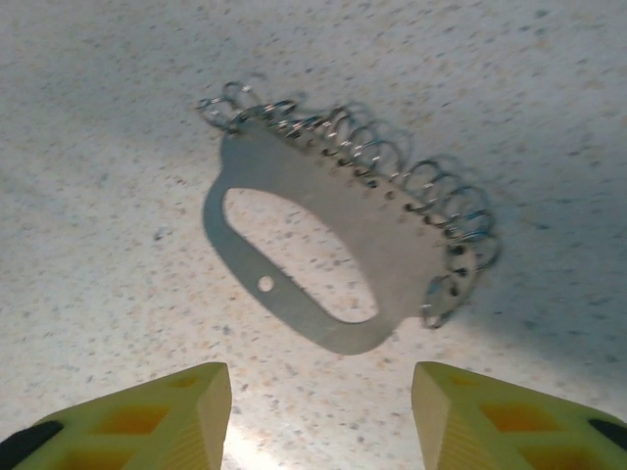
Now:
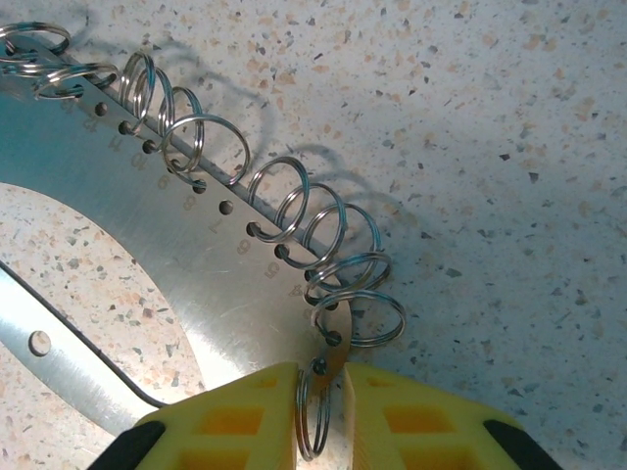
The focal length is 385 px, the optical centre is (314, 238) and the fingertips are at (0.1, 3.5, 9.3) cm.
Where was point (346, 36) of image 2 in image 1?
[463, 92]
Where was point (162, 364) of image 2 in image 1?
[346, 294]
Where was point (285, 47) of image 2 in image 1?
[424, 101]
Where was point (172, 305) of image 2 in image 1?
[354, 257]
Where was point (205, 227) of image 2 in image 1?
[376, 208]
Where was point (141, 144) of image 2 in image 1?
[336, 161]
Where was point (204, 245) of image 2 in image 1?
[375, 219]
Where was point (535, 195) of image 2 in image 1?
[598, 175]
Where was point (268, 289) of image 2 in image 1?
[418, 244]
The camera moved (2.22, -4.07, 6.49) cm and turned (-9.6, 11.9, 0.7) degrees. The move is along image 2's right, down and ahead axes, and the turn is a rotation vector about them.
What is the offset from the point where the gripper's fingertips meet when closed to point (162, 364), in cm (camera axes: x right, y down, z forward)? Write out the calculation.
In image 1: (346, 294)
Lens distortion: small
Corrected for the turn = (346, 294) rotated by (9.6, -11.9, -0.7) degrees = (266, 229)
Disparity in y = 229 - 364 = -135 px
Pixels from centre = 229 - 238 = -9 px
Depth = (focal length * move down - pixels from centre * move ahead) / disparity = (385 * (-4.07) - (-9) * 6.49) / (-135) = (-1566.95 - (-58.41)) / (-135) = -1508.54 / (-135) = 11.2 cm
Right of the camera = (x - centre x) * depth / focal length = (162 - 314) * 11.2 / 385 = -4.4 cm
Down from the camera = (y - centre y) * depth / focal length = (364 - 238) * 11.2 / 385 = 3.7 cm
From the fingertips = (right, down, depth) - fingertips = (-4.4, 3.7, 11.2) - (0.1, 3.5, 9.3) = (-4.5, 0.2, 1.9) cm
Is that point where the fingertips would close? no
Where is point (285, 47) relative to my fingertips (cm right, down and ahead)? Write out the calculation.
In image 1: (424, 101)
Lens distortion: small
Corrected for the turn = (424, 101) rotated by (9.6, -11.9, -0.7) degrees = (344, 29)
Disparity in x = 344 - 285 = 59 px
Pixels from centre = 344 - 314 = 30 px
Depth = (focal length * move right - pixels from centre * move ahead) / disparity = (385 * 2.22 - 30 * 6.49) / 59 = (854.7 - 194.7) / 59 = 660 / 59 = 11.2 cm
Right of the camera = (x - centre x) * depth / focal length = (285 - 314) * 11.2 / 385 = -0.8 cm
Down from the camera = (y - centre y) * depth / focal length = (47 - 238) * 11.2 / 385 = -5.6 cm
From the fingertips = (right, down, depth) - fingertips = (-0.8, -5.6, 11.2) - (0.1, 3.5, 9.3) = (-0.9, -9.1, 1.9) cm
Is that point where the fingertips would close? no
